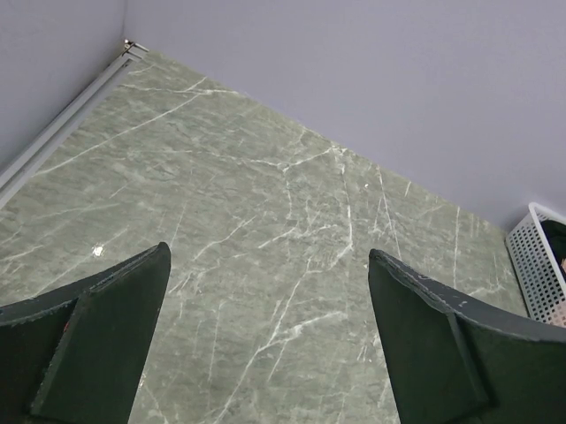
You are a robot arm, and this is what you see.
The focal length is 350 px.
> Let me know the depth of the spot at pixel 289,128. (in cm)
71.7
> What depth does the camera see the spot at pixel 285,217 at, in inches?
22.7
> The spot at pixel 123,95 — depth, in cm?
56.9
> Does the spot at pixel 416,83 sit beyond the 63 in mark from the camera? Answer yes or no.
no
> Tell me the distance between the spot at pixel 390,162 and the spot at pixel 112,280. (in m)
0.759
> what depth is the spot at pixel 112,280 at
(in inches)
4.0
